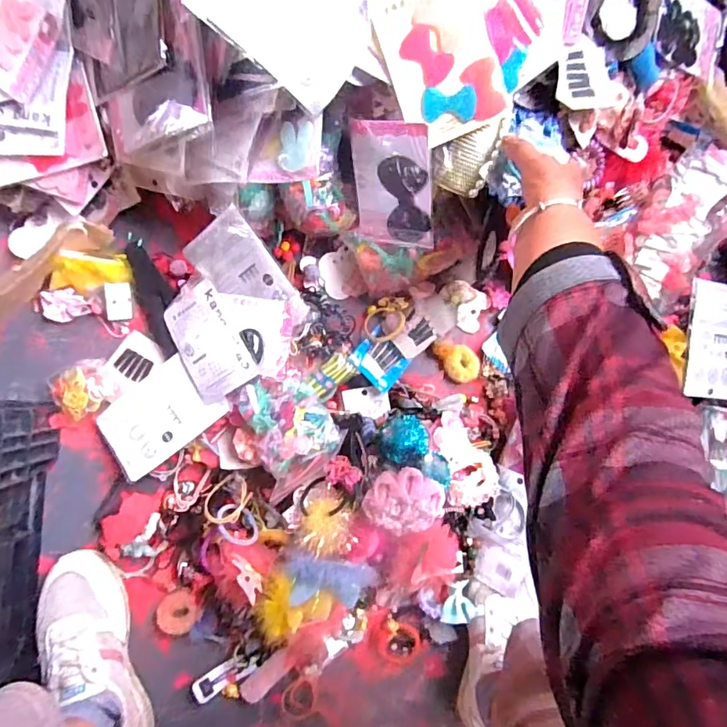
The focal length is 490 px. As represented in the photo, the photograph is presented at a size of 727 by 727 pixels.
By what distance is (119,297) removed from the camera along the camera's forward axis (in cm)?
58.9

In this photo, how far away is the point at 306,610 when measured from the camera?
534 mm

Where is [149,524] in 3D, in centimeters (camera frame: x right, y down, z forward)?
(-24.4, 18.4, 56.1)

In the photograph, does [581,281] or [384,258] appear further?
[384,258]

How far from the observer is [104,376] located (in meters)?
0.581

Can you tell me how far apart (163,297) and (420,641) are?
0.536 metres

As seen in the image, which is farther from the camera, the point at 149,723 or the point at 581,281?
the point at 149,723

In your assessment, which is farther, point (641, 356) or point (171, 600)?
point (171, 600)

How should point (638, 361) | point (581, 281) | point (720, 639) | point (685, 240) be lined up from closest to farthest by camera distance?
point (720, 639)
point (638, 361)
point (581, 281)
point (685, 240)

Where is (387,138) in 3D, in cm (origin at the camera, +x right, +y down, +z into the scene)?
(2.4, -22.4, 49.1)

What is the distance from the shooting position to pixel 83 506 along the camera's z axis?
1.956 ft

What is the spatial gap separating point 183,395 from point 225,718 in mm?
394

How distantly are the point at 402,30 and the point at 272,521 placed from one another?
0.534 meters

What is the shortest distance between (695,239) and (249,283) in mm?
510

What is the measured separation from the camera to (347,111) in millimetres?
531

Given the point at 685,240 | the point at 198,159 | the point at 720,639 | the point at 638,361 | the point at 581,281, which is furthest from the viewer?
the point at 685,240

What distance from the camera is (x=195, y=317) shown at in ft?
1.871

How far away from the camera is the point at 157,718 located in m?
0.585

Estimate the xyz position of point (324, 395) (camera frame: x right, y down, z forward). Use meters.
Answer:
(-0.048, 0.038, 0.595)

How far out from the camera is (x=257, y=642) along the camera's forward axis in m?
0.585

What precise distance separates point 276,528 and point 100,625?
0.703 feet

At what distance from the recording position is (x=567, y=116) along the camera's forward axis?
529 mm

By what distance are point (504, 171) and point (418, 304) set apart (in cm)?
18.7
